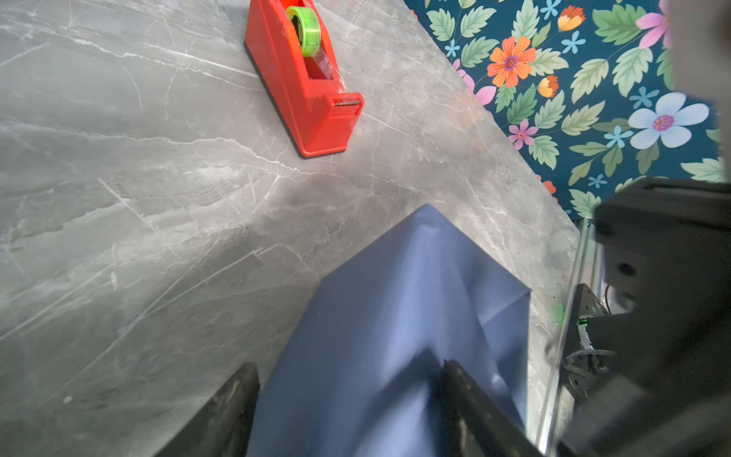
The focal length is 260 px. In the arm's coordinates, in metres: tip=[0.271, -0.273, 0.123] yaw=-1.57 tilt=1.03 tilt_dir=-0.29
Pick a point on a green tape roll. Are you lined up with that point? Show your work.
Green tape roll: pixel (303, 16)
Spot straight below the gripper: (348, 378)
Offset right in the image ≈ -0.031 m
Offset up in the image ≈ 0.277 m
Image right, in the arm's axes = (cos(yaw), sin(yaw)) = (cos(-1.57), sin(-1.57)) = (0.001, -1.000)
Image up, in the arm's axes = (-sin(yaw), cos(yaw)) = (1.000, 0.001)
Move = offset right * image right + offset up * image up = -0.031 * (0.001, -1.000) + 0.277 * (1.000, 0.001) = (0.277, 0.031) m
Goal = tip + move = (0.271, -0.273) + (0.277, 0.031) = (0.548, -0.242) m
Length of the move = sqrt(0.277^2 + 0.031^2) = 0.279 m
Lined up (within 0.02 m)? 0.279 >= 0.02, so no
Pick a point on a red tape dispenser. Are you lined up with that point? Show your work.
Red tape dispenser: pixel (288, 39)
Spot straight below the gripper: (348, 378)
Offset right in the image ≈ -0.040 m
Offset up in the image ≈ 0.256 m
Image right, in the arm's axes = (cos(yaw), sin(yaw)) = (cos(-1.57), sin(-1.57)) = (0.001, -1.000)
Image up, in the arm's axes = (-sin(yaw), cos(yaw)) = (1.000, 0.001)
Move = offset right * image right + offset up * image up = -0.040 * (0.001, -1.000) + 0.256 * (1.000, 0.001) = (0.256, 0.040) m
Goal = tip + move = (0.271, -0.273) + (0.256, 0.040) = (0.527, -0.233) m
Length of the move = sqrt(0.256^2 + 0.040^2) = 0.259 m
Lined up (within 0.02 m)? 0.259 >= 0.02, so no
